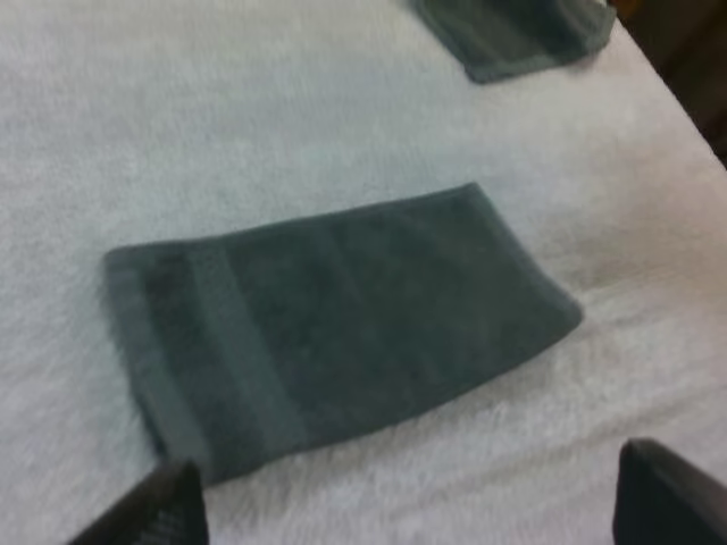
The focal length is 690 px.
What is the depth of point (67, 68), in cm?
40.3
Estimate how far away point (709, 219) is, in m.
0.613
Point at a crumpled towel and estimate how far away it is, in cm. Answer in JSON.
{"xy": [517, 34], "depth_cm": 57.9}
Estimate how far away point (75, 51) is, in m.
0.409
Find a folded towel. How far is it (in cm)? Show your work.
Pixel: (331, 324)
Edges: (314, 216), (380, 428)
Span in the image = sqrt((380 - 314)^2 + (428 - 216)^2) = 222 px
True span: about 13.9 cm
Distance from the camera = focal length * true span / span in the image = 690 * 13.9 / 222 = 43.2 cm
